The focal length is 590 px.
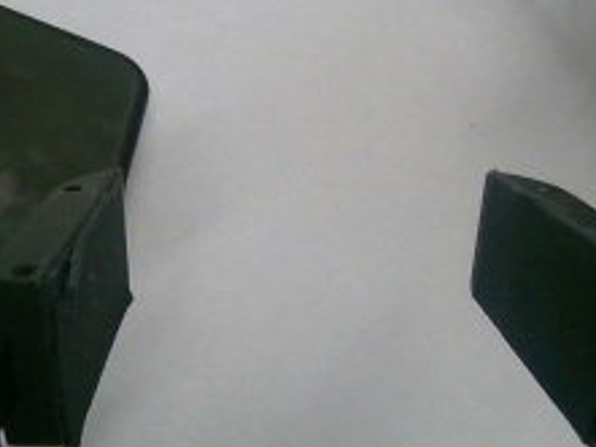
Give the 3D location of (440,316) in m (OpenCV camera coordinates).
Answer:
(0.049, 0.032, 0.209)

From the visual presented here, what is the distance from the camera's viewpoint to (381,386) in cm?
18.5

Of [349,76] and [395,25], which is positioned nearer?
[349,76]

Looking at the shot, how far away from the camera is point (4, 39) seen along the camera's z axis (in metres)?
0.152

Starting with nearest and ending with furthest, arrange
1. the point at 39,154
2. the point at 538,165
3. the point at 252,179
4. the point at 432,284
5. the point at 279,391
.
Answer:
the point at 39,154, the point at 279,391, the point at 252,179, the point at 432,284, the point at 538,165

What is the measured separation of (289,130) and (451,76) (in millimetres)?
99

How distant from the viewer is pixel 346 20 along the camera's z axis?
24.5 cm

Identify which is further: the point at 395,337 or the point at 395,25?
the point at 395,25

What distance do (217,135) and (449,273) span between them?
0.098m

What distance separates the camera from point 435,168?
0.237m

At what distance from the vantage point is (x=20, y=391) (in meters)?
0.070

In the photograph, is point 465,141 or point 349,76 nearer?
point 349,76

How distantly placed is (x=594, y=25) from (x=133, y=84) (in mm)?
302

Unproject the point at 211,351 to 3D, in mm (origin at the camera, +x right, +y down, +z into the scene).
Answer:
(-24, 35, 161)

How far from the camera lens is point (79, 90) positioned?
0.158 meters

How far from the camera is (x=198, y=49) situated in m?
0.199

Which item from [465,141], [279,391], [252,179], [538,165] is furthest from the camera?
[538,165]

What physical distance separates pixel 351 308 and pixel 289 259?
26mm

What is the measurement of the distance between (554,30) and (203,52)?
0.727 feet

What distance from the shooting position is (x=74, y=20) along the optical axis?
6.99 inches

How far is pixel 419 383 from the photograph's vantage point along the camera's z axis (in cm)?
19.3

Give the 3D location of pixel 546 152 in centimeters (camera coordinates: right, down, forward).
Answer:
(11.4, -3.3, 28.1)

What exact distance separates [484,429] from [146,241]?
0.126 metres
